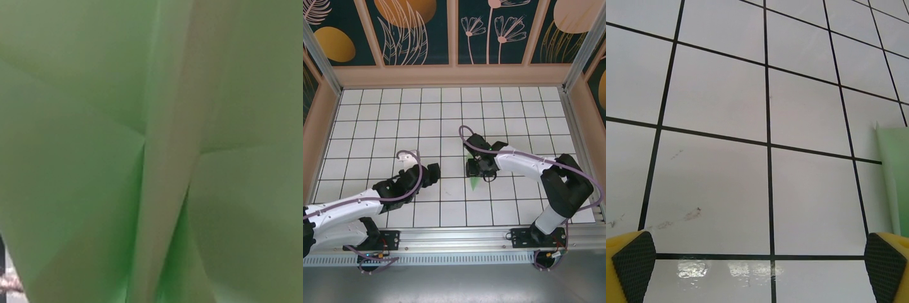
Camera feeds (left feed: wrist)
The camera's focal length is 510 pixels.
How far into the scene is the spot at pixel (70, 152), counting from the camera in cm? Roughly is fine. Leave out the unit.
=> 9
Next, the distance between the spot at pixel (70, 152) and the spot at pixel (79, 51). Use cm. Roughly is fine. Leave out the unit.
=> 2
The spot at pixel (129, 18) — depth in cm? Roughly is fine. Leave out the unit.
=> 9
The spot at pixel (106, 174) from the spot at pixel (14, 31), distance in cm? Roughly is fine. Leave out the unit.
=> 3
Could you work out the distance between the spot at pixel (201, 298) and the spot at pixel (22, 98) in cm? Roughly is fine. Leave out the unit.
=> 5
